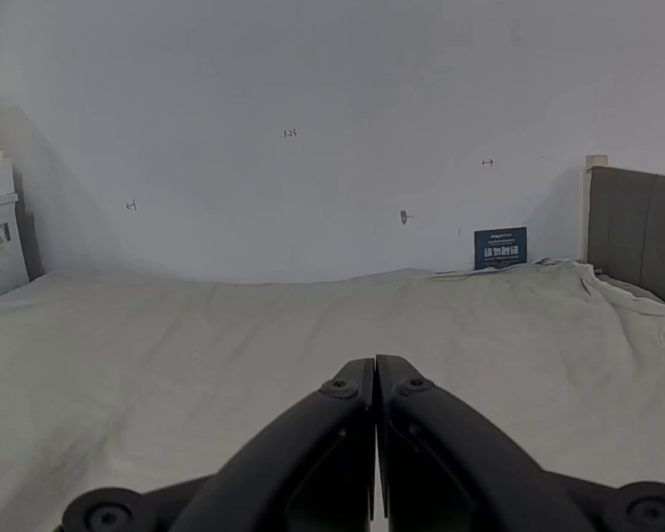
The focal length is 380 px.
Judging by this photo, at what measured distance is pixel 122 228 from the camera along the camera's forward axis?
134.3cm

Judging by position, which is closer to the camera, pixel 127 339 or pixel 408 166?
pixel 127 339

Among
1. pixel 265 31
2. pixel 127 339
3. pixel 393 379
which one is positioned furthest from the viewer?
pixel 265 31

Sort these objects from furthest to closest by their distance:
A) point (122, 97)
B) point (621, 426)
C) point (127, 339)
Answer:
point (122, 97) > point (127, 339) > point (621, 426)

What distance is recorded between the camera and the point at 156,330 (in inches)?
35.54

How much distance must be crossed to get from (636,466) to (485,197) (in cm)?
92.0

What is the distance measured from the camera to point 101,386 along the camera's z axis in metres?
0.660

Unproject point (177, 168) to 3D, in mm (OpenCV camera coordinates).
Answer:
(-544, -317, 1234)

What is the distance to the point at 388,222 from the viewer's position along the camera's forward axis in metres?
1.184

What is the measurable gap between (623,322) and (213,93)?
1311 millimetres

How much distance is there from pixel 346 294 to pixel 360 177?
36.5cm

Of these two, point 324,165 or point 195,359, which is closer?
point 195,359

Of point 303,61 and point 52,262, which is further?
point 52,262

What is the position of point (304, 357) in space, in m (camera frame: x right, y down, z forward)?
(-0.058, 0.183, 0.760)

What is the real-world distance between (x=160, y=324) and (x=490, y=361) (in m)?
0.786

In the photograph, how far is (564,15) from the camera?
880 mm

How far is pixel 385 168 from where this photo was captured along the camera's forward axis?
3.717ft

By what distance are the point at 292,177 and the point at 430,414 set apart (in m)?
1.158

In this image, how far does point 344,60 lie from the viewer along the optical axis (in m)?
1.046

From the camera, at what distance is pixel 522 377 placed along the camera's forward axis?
58.2cm

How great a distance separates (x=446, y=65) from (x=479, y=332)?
79.1cm

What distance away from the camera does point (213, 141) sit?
1.186m

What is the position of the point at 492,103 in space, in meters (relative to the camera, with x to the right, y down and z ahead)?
(0.486, -0.488, 1.021)
